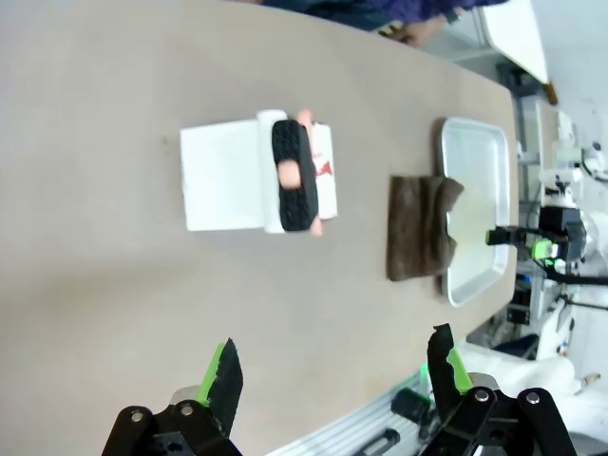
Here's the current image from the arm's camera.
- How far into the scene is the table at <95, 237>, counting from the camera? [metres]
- 0.287 metres
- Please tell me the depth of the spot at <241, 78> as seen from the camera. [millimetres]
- 359 millimetres
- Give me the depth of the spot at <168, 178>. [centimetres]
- 32.5 centimetres
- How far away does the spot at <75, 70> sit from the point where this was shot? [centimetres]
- 25.6 centimetres
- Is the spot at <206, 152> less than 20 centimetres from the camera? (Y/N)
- N
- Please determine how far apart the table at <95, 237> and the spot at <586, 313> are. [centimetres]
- 396.2 centimetres
